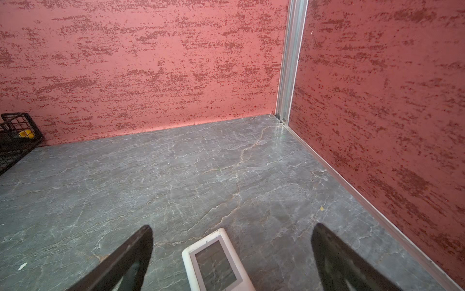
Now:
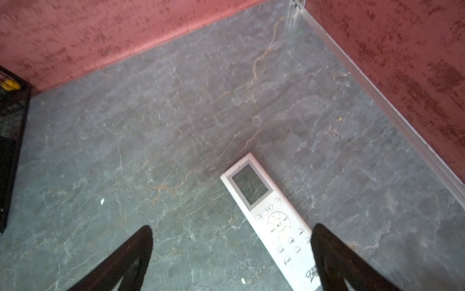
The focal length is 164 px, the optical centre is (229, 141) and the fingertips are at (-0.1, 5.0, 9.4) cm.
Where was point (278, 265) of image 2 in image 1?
out of view
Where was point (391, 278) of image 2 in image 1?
out of view
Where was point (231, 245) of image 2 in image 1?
out of view
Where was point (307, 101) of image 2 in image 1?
[288, 187]
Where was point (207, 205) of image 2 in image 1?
out of view
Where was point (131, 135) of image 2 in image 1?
[105, 193]
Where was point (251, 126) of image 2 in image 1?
[230, 203]
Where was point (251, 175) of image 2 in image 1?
[219, 256]
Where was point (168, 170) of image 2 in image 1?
[125, 237]
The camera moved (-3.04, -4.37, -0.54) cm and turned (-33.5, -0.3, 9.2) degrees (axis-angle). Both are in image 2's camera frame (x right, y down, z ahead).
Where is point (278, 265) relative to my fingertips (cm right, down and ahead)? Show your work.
Match in image 1: out of view, so can't triangulate
Depth by eye: about 18.7 cm
Right of the camera: about 5.6 cm
Down from the camera: about 13.3 cm
From the fingertips = (right, down, depth) - fingertips = (5.6, 13.3, 18.7) - (-0.1, 5.0, 9.4) = (5.7, 8.3, 9.3) cm
Would the fingertips close on that exact spot? no
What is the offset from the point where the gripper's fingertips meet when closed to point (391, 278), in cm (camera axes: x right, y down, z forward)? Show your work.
Match in image 1: out of view, so can't triangulate
Depth by eye: about 17.7 cm
Right of the camera: about 17.6 cm
Down from the camera: about 13.9 cm
From the fingertips = (right, down, depth) - fingertips = (17.6, 13.9, 17.7) - (-0.1, 5.0, 9.4) = (17.7, 8.9, 8.3) cm
Would the fingertips close on that exact spot? no
